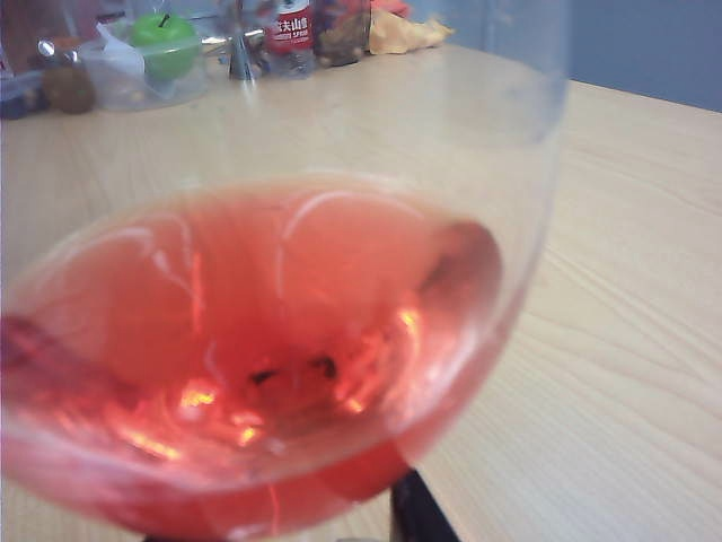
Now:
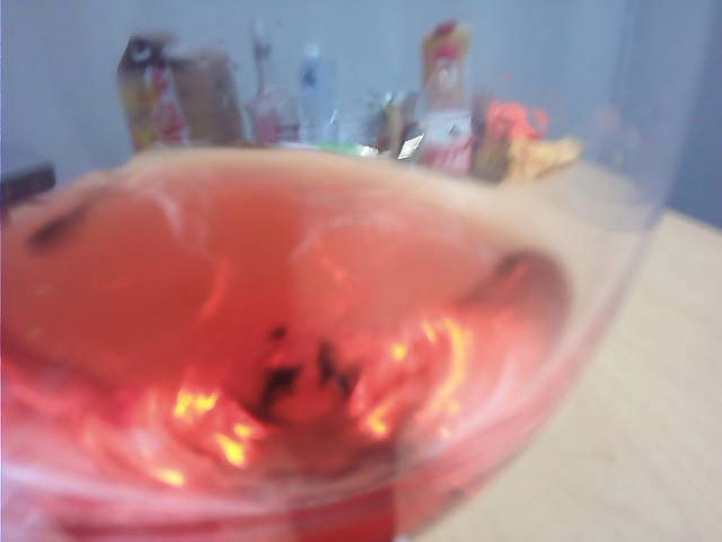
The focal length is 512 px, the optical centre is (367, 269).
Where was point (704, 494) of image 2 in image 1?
[550, 253]
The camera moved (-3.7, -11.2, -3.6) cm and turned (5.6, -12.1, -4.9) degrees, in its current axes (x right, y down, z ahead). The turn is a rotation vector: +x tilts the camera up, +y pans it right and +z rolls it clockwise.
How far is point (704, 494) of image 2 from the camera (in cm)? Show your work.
Same point in image 1: (550, 253)
Lens distortion: small
Corrected for the turn = (550, 253) rotated by (-5.6, 12.1, 4.9) degrees = (683, 327)
Shift in y = 327 - 494 = -167 px
Pixels from centre = 327 - 269 = 58 px
Depth = (focal length · move down - pixels from centre · move ahead) / shift = (512 · (-11.2) - 58 · (-3.6)) / (-167) = (-5734.4 - (-208.8)) / (-167) = -5525.6 / (-167) = 33.1 cm
